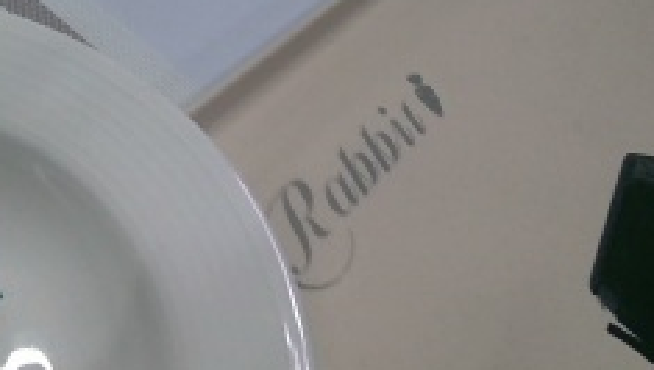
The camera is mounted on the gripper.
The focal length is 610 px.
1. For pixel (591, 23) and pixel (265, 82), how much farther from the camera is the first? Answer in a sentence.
Relative to the camera, pixel (591, 23) is deeper than pixel (265, 82) by 67 mm.
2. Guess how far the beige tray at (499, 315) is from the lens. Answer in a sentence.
The distance from the camera to the beige tray at (499, 315) comes out to 193 mm.
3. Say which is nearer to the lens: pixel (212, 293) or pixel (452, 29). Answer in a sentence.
Of pixel (212, 293) and pixel (452, 29), nearest the camera position is pixel (212, 293).
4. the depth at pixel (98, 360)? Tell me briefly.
The camera sees pixel (98, 360) at a depth of 142 mm.
